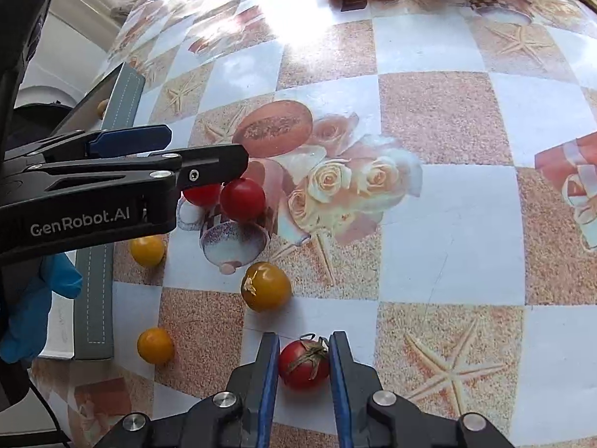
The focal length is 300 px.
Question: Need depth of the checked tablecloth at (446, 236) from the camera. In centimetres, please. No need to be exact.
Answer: ~12 cm.

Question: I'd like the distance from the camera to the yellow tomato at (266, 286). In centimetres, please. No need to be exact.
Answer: ~13 cm.

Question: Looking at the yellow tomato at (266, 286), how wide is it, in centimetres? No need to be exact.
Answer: ~2 cm.

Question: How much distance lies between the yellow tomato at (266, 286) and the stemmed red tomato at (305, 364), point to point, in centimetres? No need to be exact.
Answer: ~4 cm.

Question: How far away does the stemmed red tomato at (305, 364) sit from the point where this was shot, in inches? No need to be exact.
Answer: ~4 in.

